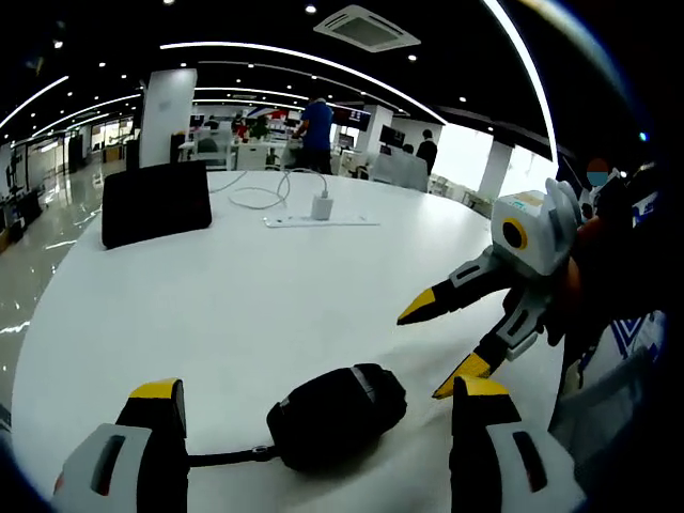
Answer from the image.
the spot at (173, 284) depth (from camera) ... 24.6 cm
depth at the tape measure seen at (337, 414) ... 9.8 cm
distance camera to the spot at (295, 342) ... 22.5 cm
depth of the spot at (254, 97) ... 489.3 cm
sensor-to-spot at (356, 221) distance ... 56.4 cm
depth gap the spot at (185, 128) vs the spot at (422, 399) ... 324.1 cm
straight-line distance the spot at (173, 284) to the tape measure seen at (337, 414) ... 26.0 cm
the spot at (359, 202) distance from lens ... 74.8 cm
